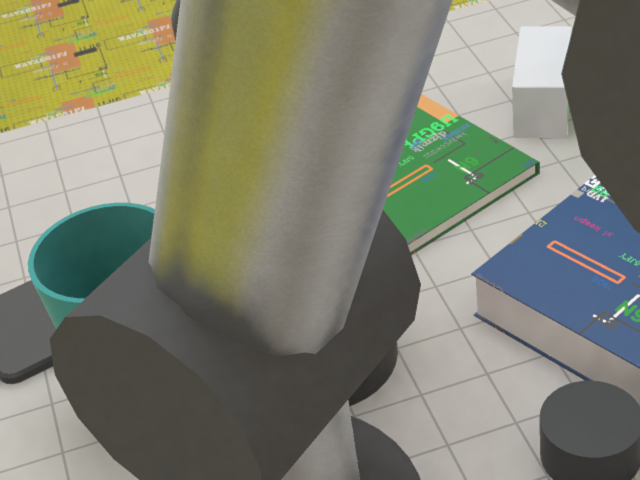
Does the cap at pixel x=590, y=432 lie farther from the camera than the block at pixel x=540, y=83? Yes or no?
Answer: No
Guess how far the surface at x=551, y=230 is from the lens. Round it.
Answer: 78 centimetres
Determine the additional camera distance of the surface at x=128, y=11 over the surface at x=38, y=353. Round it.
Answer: 217 centimetres
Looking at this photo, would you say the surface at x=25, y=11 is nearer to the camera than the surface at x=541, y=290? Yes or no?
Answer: No
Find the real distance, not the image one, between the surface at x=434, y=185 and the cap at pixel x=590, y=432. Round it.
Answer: 24 centimetres
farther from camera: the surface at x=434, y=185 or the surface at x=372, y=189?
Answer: The surface at x=434, y=185
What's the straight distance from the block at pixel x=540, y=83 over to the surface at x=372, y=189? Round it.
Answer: 46 centimetres
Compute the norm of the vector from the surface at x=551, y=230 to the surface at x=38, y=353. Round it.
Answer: 31 centimetres
